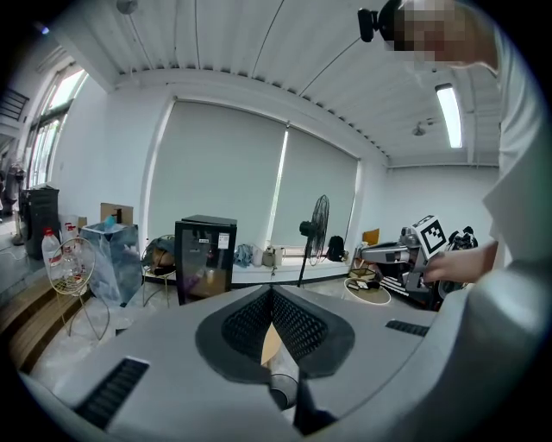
Operator: The spot at (325, 275) is how far from the camera?
Robot: Approximately 229 centimeters.
Operator: Taking the spot at (241, 145) as the reference, how far behind it is the spot at (355, 156) in depth?
Robot: It's 74 centimeters deeper.
Operator: How far away from the viewer does the spot at (246, 209) sit?
Robot: Maybe 180 centimeters.
Operator: What's the distance from my viewpoint to the spot at (337, 179)?
Robot: Close to 227 centimeters.
